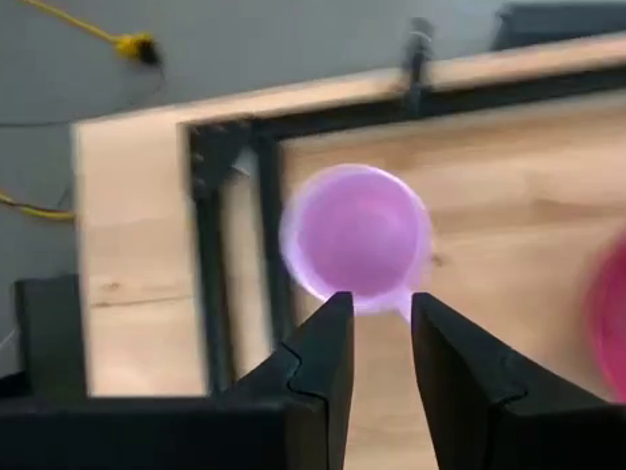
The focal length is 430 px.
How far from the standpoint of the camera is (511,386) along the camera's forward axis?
2.42 inches

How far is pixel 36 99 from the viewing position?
5.033ft

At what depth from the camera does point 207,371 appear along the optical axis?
0.36 metres

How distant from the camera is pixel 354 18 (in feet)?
4.19

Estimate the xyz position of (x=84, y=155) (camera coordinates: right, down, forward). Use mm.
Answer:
(-210, -74, 417)

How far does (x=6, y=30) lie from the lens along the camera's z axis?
5.195 feet

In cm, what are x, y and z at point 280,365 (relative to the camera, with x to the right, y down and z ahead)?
(-0.5, 2.1, 6.9)

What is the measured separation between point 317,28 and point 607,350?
1.27 m

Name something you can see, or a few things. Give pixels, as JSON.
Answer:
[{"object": "cup", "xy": [355, 237]}]

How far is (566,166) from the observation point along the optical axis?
32.2cm

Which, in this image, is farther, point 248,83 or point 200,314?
point 248,83

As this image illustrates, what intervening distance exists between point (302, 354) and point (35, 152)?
1769mm

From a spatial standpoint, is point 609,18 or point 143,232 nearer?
point 143,232

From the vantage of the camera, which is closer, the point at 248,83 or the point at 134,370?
the point at 134,370

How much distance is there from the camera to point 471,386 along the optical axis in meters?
0.07

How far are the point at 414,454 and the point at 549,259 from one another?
0.609 feet

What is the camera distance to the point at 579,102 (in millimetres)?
323

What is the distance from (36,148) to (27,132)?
70 mm
